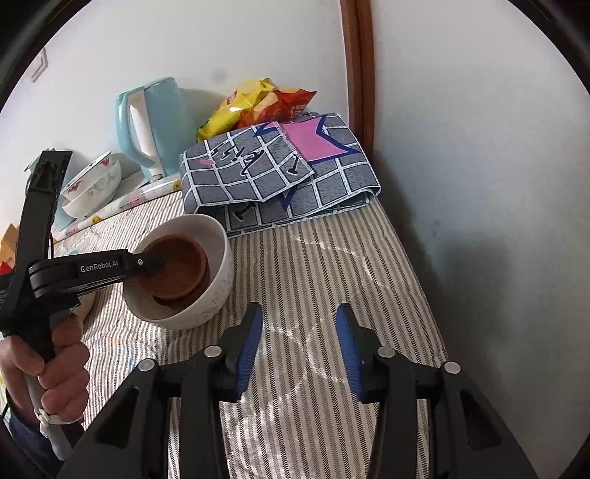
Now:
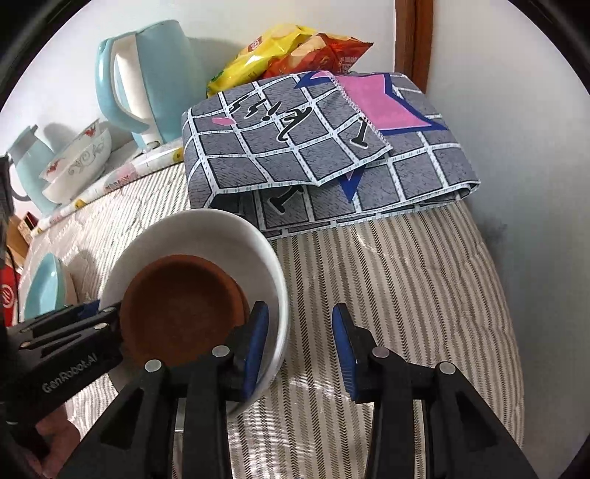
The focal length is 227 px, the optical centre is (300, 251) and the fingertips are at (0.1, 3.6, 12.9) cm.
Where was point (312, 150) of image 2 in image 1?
[261, 179]
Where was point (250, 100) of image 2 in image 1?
[225, 146]
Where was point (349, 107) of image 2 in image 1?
[287, 147]
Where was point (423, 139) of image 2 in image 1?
[338, 163]
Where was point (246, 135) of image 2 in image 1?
[221, 172]
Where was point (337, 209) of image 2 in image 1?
[276, 216]
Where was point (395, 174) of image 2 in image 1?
[316, 190]
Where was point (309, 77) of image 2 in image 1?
[263, 128]
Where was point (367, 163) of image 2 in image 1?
[295, 184]
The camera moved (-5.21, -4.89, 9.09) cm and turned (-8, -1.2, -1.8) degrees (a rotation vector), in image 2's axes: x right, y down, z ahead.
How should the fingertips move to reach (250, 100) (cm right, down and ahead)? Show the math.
Match in image 1: (225, 146)
Lens distortion: too large to triangulate
Depth by eye: about 18.9 cm
Right of the camera: about -5.0 cm
Down from the camera: about -15.3 cm
Offset = (right, down, depth) - fingertips = (-5.0, -15.3, 18.9) - (0.1, 3.6, 12.9) = (-5.1, -18.9, 6.0) cm
Would the fingertips close on that exact spot? no
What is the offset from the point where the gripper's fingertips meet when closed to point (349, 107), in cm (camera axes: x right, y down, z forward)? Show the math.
Match in image 1: (287, 147)
Lens distortion: too large to triangulate
Depth by eye: about 17.8 cm
Right of the camera: about 4.5 cm
Down from the camera: about -13.5 cm
Offset = (right, down, depth) - fingertips = (4.5, -13.5, 17.8) - (0.1, 3.6, 12.9) = (4.4, -17.1, 4.9) cm
Would the fingertips close on that exact spot? no
